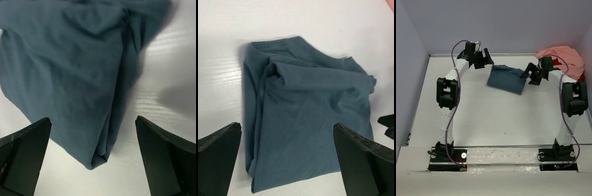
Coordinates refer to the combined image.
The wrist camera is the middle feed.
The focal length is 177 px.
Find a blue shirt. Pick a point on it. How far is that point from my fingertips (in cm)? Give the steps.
Where the fingertips would meet: pixel (287, 124), depth ≈ 14.9 cm
Blue shirt: pixel (306, 129), depth ≈ 25.4 cm
Ahead = object depth − fingertip depth = 25.4 − 14.9 = 10.5 cm
Right of the fingertips ≈ 2.4 cm
Down from the fingertips ≈ 1.9 cm
Distance = √(ahead² + right² + down²) = √(10.5² + 2.4² + 1.9²) = 10.9 cm
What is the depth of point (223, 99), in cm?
21.7
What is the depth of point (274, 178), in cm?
23.5
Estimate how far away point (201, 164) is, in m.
0.086
